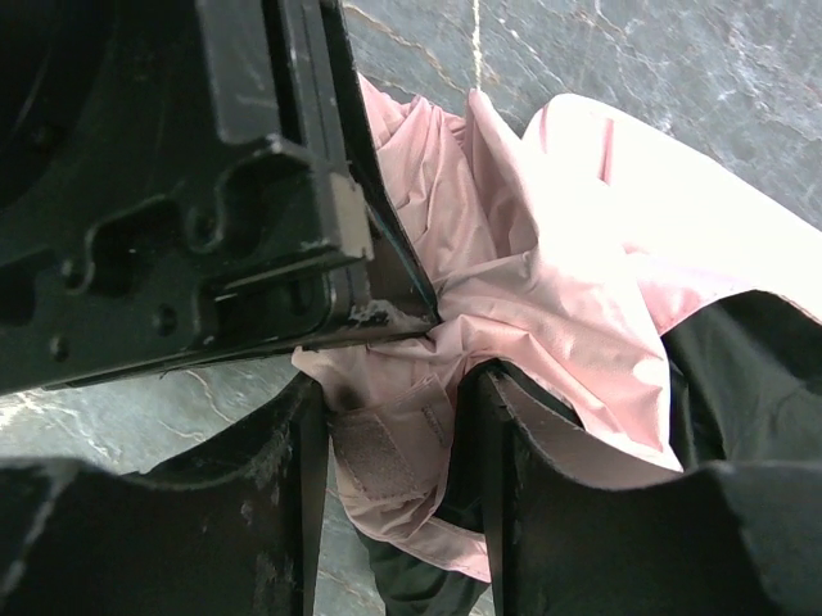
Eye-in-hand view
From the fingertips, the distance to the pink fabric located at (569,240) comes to 6.0 centimetres.
